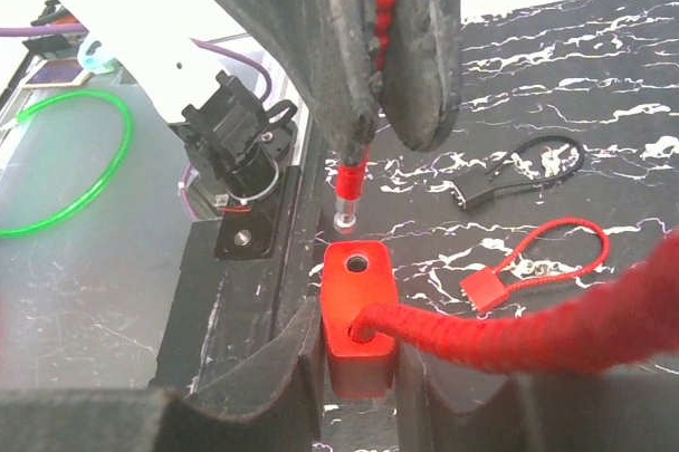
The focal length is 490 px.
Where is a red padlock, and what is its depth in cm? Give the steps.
Pixel: (360, 286)
Edge pixels: (360, 241), (360, 397)
Apparent size = 397 - 241 = 156 px
Actual size ≈ 4.1 cm
Distance from the camera = focal length · actual size / apparent size = 490 · 4.1 / 156 = 12.9 cm
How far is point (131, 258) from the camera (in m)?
0.575
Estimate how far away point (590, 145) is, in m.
0.490
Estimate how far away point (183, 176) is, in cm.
61.8
